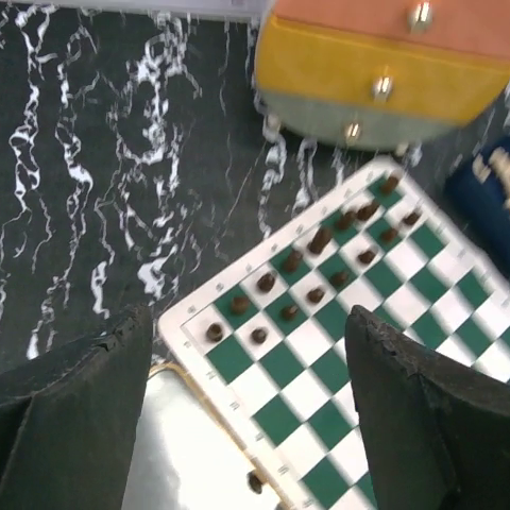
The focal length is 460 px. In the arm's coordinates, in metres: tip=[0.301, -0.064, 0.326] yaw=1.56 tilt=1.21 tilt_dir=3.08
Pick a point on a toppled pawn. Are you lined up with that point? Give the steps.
Toppled pawn: pixel (320, 241)
Spot straight below the gripper: (204, 382)
Error right in the picture ≈ 0.115 m
Error up in the picture ≈ 0.144 m
Picture right, in the arm's axes = (cos(yaw), sin(yaw)) = (cos(1.56), sin(1.56)) = (0.011, 1.000)
Picture up, in the arm's axes = (-sin(yaw), cos(yaw)) = (-1.000, 0.011)
Move = error right × picture right + error up × picture up = 0.115 × (0.011, 1.000) + 0.144 × (-1.000, 0.011) = (-0.143, 0.117) m
Goal = tip + move = (0.301, -0.064) + (-0.143, 0.117) = (0.158, 0.053) m
Length of the move = √((-0.143)² + 0.117²) = 0.185 m
Lined up (within 0.02 m)? 0.185 ≥ 0.02, so no
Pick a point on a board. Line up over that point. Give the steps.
Board: pixel (273, 383)
Spot straight below the gripper: (204, 382)
Error right in the picture ≈ 0.068 m
Error up in the picture ≈ 0.001 m
Picture right, in the arm's axes = (cos(yaw), sin(yaw)) = (cos(1.56), sin(1.56)) = (0.011, 1.000)
Picture up, in the arm's axes = (-sin(yaw), cos(yaw)) = (-1.000, 0.011)
Move = error right × picture right + error up × picture up = 0.068 × (0.011, 1.000) + 0.001 × (-1.000, 0.011) = (0.000, 0.068) m
Goal = tip + move = (0.301, -0.064) + (0.000, 0.068) = (0.301, 0.004) m
Length of the move = √(0.000² + 0.068²) = 0.068 m
Lined up before moving (within 0.02 m)? 0.068 ≥ 0.02, so no
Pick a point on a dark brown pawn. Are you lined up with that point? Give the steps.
Dark brown pawn: pixel (267, 281)
Spot straight below the gripper: (204, 382)
Error right in the picture ≈ 0.059 m
Error up in the picture ≈ 0.101 m
Picture right, in the arm's axes = (cos(yaw), sin(yaw)) = (cos(1.56), sin(1.56)) = (0.011, 1.000)
Picture up, in the arm's axes = (-sin(yaw), cos(yaw)) = (-1.000, 0.011)
Move = error right × picture right + error up × picture up = 0.059 × (0.011, 1.000) + 0.101 × (-1.000, 0.011) = (-0.100, 0.060) m
Goal = tip + move = (0.301, -0.064) + (-0.100, 0.060) = (0.201, -0.004) m
Length of the move = √((-0.100)² + 0.060²) = 0.117 m
Lined up (within 0.02 m)? 0.117 ≥ 0.02, so no
